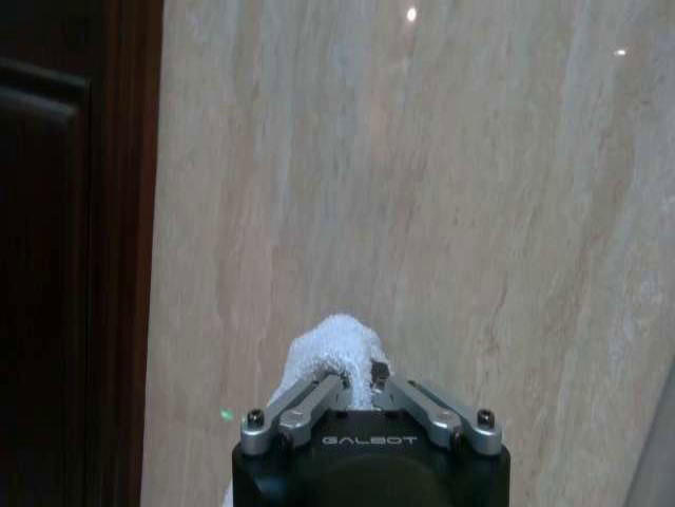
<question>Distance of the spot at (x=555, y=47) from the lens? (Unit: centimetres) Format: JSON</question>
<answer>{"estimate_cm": 26.3}</answer>
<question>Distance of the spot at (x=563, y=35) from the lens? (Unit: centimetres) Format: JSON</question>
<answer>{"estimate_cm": 26.2}</answer>
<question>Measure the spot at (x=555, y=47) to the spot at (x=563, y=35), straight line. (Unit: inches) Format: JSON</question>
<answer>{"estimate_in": 0.3}</answer>
